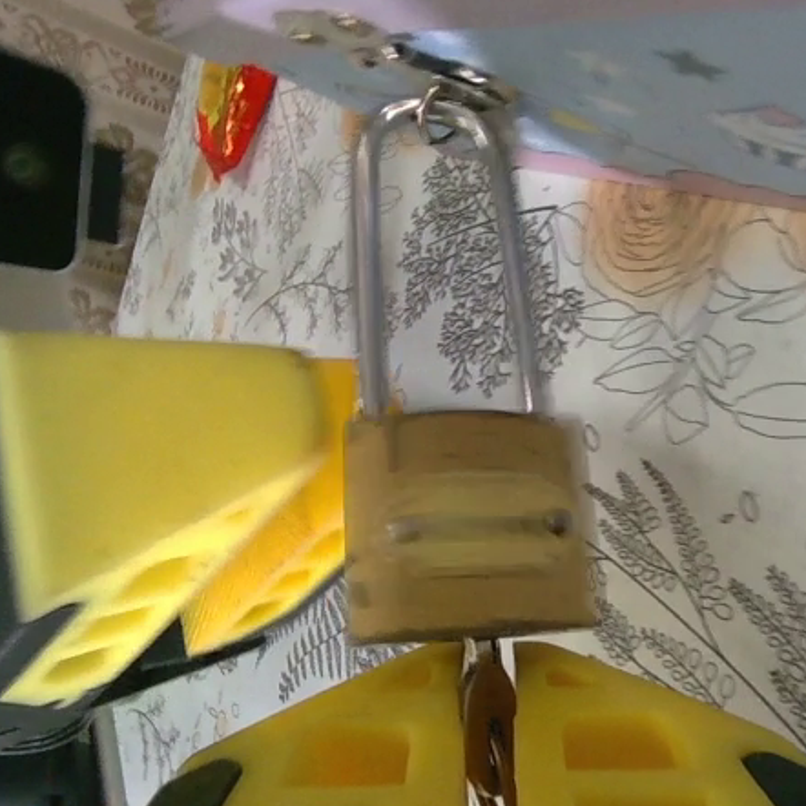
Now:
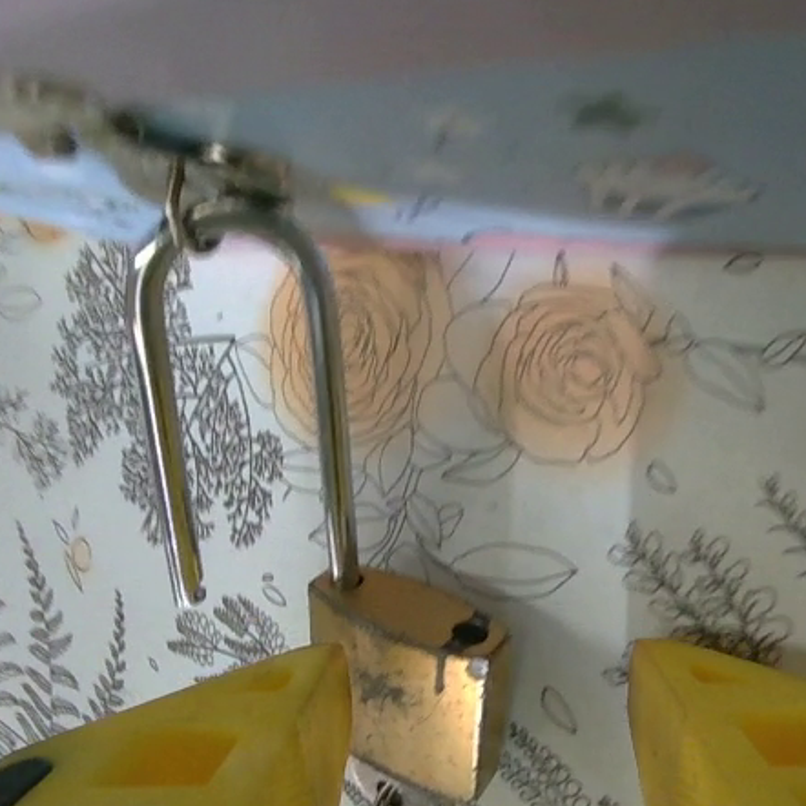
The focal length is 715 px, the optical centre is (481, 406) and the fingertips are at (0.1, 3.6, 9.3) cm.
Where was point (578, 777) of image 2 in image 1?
out of view
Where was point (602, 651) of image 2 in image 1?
out of view
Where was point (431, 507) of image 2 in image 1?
[720, 349]
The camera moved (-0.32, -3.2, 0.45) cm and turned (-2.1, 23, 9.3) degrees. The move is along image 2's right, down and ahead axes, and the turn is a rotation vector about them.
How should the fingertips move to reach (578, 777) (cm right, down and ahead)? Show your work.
Same point in image 1: out of view, so can't triangulate
Depth by eye ~ 10.0 cm
Right of the camera = (x - centre x) * depth / focal length = (578 - 481) * 10.0 / 715 = 1.4 cm
Down from the camera = (y - centre y) * depth / focal length = (777 - 406) * 10.0 / 715 = 5.2 cm
Offset = (right, down, depth) - fingertips = (1.4, 5.2, 10.0) - (0.1, 3.6, 9.3) = (1.3, 1.6, 0.7) cm
Between the fingers? no
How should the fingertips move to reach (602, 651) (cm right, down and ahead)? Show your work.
Same point in image 1: out of view, so can't triangulate
Depth by eye ~ 9.9 cm
Right of the camera = (x - centre x) * depth / focal length = (602 - 481) * 9.9 / 715 = 1.7 cm
Down from the camera = (y - centre y) * depth / focal length = (651 - 406) * 9.9 / 715 = 3.4 cm
Offset = (right, down, depth) - fingertips = (1.7, 3.4, 9.9) - (0.1, 3.6, 9.3) = (1.6, -0.2, 0.6) cm
Between the fingers? maybe
